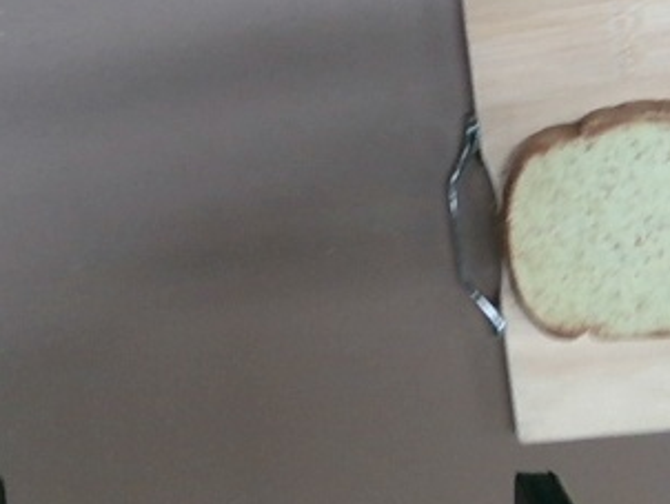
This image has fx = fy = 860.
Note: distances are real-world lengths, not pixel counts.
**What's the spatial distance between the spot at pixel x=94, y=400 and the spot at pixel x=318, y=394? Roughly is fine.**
126 mm

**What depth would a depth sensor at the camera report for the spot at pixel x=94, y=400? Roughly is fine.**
484 mm

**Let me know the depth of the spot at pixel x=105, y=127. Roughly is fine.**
423 mm

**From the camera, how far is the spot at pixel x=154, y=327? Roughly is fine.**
464 mm

